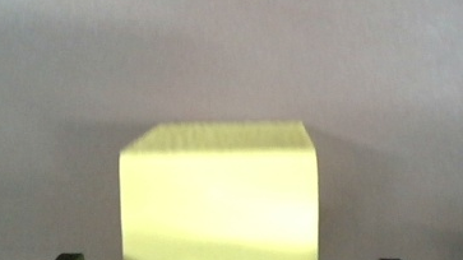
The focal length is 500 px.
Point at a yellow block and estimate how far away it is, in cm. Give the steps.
Pixel: (221, 195)
Endpoints: (123, 237), (316, 237)
Span in the image = 316 - 123 = 193 px
Real span ≈ 5.6 cm
Depth = focal length · real span / span in the image = 500 · 5.6 / 193 = 14.5 cm
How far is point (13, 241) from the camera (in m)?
0.210
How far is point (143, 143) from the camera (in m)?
0.165
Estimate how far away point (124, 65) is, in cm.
20.1
